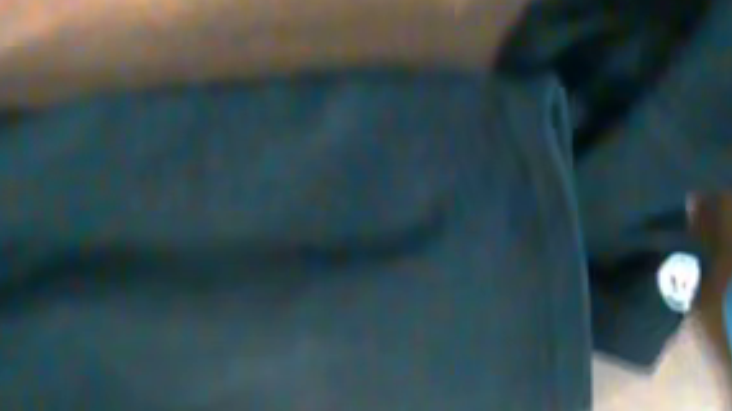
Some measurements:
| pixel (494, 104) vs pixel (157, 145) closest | Pixel (494, 104) |
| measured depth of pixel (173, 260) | 11.5 inches |
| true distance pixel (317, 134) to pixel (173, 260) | 2.8 inches |
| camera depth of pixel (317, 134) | 10.4 inches |
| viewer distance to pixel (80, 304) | 11.7 inches |
